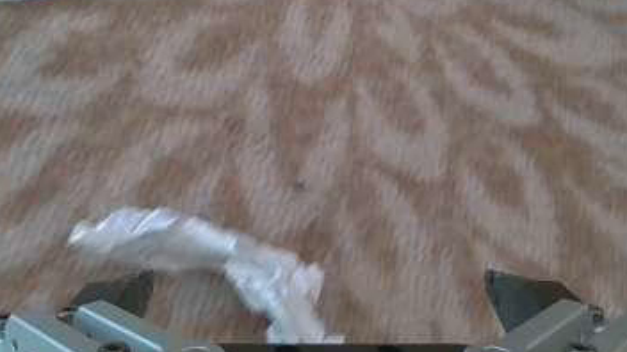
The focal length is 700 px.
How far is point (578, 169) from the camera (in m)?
0.30
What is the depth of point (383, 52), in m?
0.30
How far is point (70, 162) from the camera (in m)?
0.25
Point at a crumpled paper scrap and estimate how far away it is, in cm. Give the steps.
Position in the image: (203, 258)
Edges: (108, 215), (317, 313)
Apparent size = √((317 − 108)² + (313 − 215)²) = 231 px
Actual size ≈ 8.0 cm
Depth = focal length × actual size / apparent size = 700 × 8.0 / 231 = 24.2 cm
